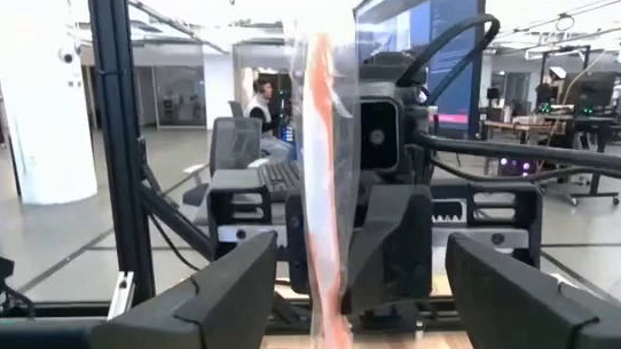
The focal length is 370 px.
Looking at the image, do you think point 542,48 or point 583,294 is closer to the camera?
point 583,294

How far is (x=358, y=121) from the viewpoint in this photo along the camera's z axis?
0.118 meters

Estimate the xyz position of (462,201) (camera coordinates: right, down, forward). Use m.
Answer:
(0.083, 0.015, 0.198)

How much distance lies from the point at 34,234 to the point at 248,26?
3.235 meters

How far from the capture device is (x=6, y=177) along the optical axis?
15.843ft

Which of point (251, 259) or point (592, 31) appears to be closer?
point (251, 259)

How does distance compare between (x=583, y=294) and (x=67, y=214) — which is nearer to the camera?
(x=583, y=294)

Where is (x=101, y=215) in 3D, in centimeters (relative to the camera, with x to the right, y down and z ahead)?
(-202.2, 40.2, 366.8)

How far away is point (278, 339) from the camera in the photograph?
0.551 meters

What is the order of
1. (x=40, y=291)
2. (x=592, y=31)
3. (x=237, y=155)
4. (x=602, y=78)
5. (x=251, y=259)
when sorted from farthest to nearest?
1. (x=592, y=31)
2. (x=602, y=78)
3. (x=237, y=155)
4. (x=40, y=291)
5. (x=251, y=259)

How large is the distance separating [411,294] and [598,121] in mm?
5116

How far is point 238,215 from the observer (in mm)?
229

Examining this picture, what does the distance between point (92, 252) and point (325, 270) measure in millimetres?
3239

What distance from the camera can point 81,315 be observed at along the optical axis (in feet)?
1.991

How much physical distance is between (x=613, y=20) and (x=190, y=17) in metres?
5.308

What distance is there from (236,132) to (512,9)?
3821 mm

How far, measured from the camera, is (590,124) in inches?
162.93

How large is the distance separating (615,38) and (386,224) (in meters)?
6.164

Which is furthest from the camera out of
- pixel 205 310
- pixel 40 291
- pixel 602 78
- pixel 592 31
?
pixel 592 31

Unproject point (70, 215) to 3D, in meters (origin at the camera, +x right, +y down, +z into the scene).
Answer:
(-2.318, 0.401, 3.669)

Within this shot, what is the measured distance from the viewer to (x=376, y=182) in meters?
0.213

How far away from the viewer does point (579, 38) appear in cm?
466.7

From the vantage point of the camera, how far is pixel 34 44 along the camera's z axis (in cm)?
349.6
